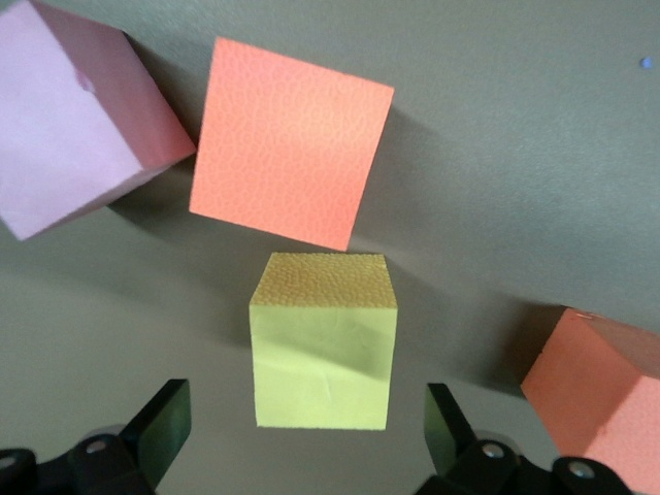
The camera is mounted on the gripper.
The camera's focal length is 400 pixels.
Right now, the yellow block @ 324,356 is 2 cm from the gripper tips.
